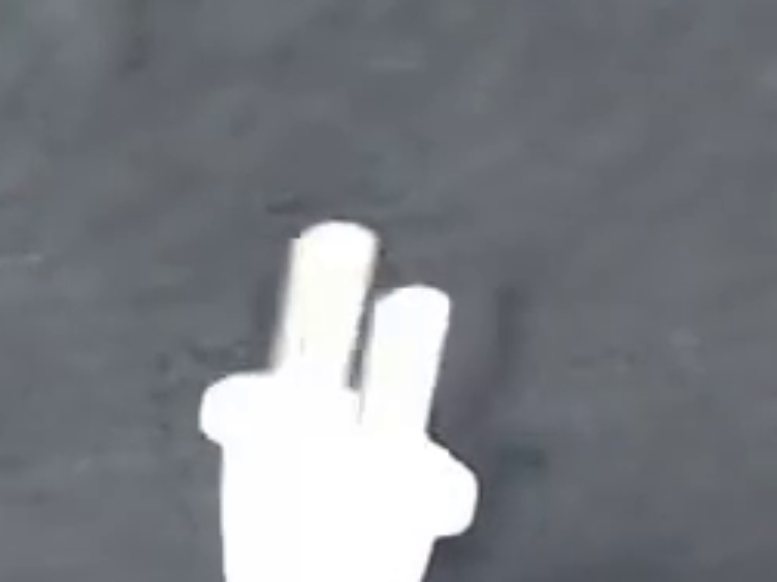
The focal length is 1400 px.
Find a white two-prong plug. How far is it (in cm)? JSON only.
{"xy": [342, 499], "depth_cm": 12.3}
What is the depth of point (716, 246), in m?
0.121
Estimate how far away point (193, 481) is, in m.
0.128
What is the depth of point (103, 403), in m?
0.125
